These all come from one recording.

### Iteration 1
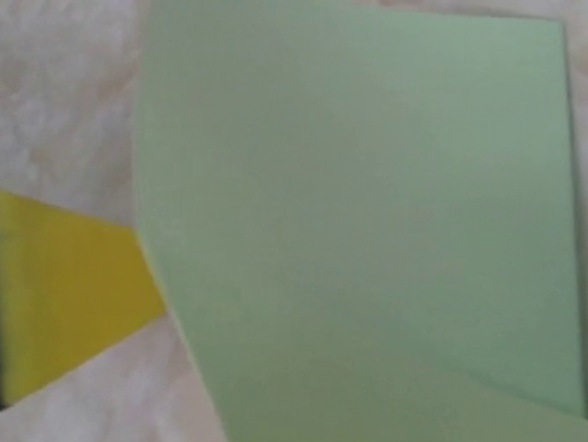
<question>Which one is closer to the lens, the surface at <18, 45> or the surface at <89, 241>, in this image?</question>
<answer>The surface at <89, 241>.</answer>
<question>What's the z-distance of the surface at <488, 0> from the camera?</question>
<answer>~17.7 cm.</answer>
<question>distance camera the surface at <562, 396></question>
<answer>~12.4 cm.</answer>
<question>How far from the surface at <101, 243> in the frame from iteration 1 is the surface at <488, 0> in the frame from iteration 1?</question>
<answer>~12.0 cm.</answer>

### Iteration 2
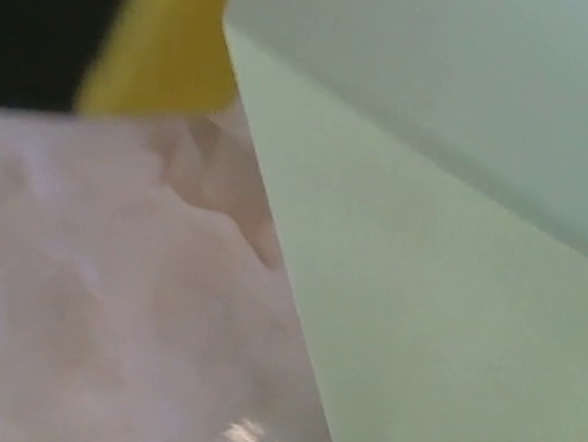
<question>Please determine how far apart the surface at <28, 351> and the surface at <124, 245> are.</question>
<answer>~3.0 cm.</answer>

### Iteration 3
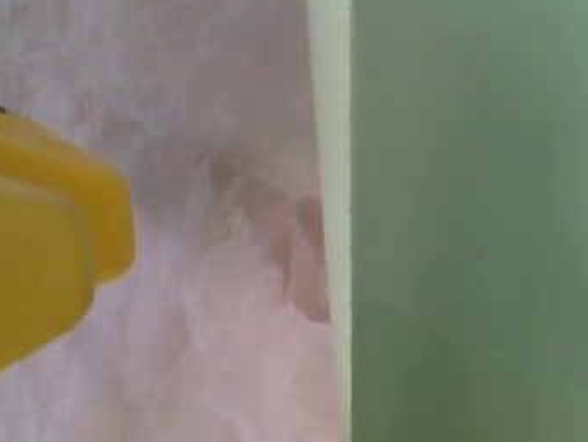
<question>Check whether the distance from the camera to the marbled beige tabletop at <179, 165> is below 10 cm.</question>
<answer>Nope.</answer>
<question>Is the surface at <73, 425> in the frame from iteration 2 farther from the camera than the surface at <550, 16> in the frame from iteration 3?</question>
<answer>Yep.</answer>
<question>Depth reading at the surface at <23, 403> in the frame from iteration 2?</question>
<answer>~14.4 cm.</answer>

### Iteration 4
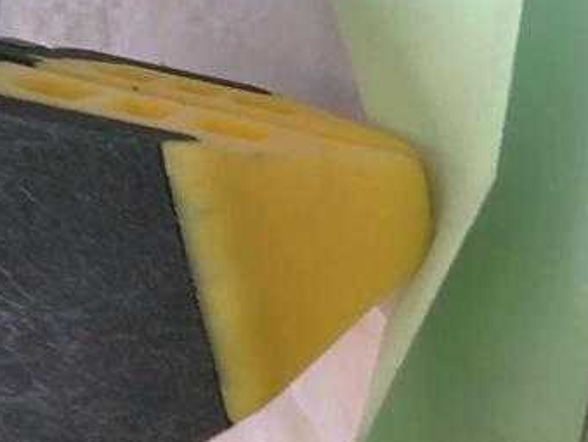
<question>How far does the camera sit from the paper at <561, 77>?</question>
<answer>~9.1 cm.</answer>
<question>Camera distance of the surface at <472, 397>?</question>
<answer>~10.2 cm.</answer>
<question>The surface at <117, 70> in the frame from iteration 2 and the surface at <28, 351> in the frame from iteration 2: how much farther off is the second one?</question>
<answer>~8.1 cm.</answer>
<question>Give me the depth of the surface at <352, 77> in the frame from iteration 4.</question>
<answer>~13.3 cm.</answer>
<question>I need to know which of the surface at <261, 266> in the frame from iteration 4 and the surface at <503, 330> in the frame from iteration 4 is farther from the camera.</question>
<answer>The surface at <503, 330> in the frame from iteration 4.</answer>
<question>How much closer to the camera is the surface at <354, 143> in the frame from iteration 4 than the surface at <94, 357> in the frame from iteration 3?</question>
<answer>9.1 cm.</answer>
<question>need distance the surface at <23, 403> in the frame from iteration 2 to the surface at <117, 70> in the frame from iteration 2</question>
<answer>~10.0 cm.</answer>
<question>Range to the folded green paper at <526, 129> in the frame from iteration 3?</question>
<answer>~9.9 cm.</answer>
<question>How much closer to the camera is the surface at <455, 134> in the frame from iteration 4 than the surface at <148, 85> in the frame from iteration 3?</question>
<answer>9.8 cm.</answer>
